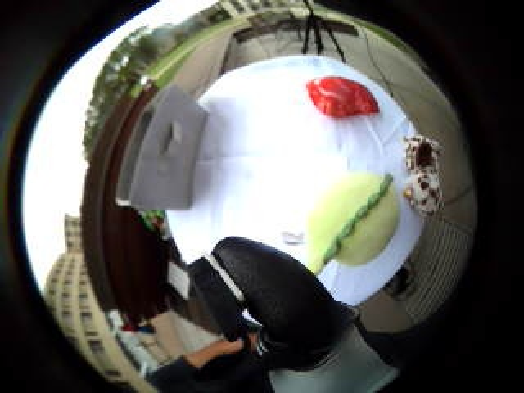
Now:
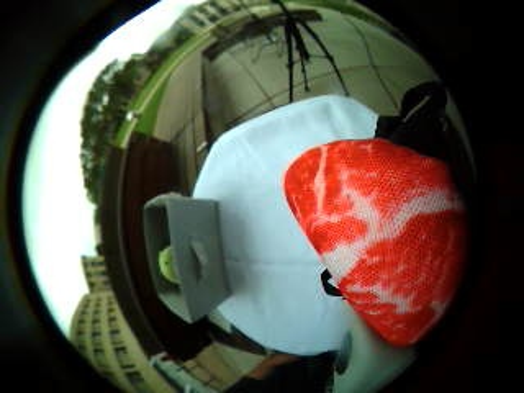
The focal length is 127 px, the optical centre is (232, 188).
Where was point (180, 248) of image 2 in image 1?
[162, 118]
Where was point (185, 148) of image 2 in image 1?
hidden
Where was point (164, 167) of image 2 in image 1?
hidden
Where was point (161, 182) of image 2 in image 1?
hidden
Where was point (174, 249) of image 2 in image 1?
[156, 116]
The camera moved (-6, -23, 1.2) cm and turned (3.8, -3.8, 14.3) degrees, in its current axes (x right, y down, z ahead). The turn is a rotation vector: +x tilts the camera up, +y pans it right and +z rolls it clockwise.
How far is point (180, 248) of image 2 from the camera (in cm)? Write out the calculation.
Same point in image 1: (162, 118)
Lens distortion: too large to triangulate
Depth by eye ≈ 24.8 cm
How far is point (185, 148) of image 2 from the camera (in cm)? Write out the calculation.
Same point in image 1: hidden, so can't triangulate
Depth by eye ≈ 115.0 cm
